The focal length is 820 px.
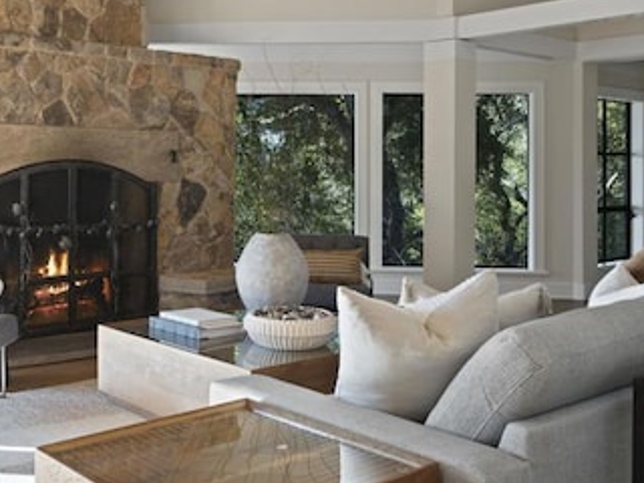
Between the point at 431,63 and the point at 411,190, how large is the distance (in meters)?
1.91

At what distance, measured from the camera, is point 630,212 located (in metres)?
9.36

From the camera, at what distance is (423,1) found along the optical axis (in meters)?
6.88

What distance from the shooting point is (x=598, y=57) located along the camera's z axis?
824 centimetres

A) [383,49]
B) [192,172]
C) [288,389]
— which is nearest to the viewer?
[288,389]

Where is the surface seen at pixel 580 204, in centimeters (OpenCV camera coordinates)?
(258, -39, 859)

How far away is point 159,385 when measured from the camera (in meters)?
3.76

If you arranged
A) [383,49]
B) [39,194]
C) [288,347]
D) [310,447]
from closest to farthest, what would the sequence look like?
[310,447] < [288,347] < [39,194] < [383,49]

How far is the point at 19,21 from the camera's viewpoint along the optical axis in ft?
18.0

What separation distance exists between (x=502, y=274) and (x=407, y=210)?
46.1 inches

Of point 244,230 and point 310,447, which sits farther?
point 244,230

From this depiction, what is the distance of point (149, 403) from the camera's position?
12.6 feet

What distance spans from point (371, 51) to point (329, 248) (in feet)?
9.69

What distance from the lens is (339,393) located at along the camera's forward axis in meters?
2.31

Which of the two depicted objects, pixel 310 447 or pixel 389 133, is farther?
pixel 389 133

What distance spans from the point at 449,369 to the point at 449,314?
14cm

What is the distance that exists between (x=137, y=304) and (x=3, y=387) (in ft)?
5.85

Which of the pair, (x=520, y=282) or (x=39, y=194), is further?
(x=520, y=282)

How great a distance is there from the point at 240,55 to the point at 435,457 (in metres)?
6.57

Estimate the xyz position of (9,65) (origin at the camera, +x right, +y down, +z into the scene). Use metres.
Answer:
(-2.13, -1.20, 5.32)

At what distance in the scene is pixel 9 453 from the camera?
3536 mm

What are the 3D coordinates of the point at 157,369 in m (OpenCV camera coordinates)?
(-0.76, 0.59, 3.76)

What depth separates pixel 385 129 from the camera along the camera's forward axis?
8.52 meters
